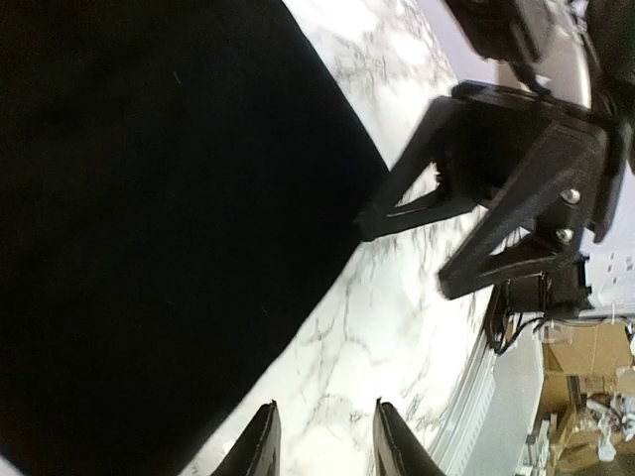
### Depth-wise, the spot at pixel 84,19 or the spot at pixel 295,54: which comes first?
the spot at pixel 84,19

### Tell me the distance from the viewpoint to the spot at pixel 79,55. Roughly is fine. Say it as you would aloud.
eleven centimetres

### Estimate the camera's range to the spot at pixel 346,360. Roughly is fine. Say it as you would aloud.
twenty-one centimetres

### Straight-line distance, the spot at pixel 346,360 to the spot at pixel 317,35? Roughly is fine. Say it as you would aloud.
twenty-five centimetres

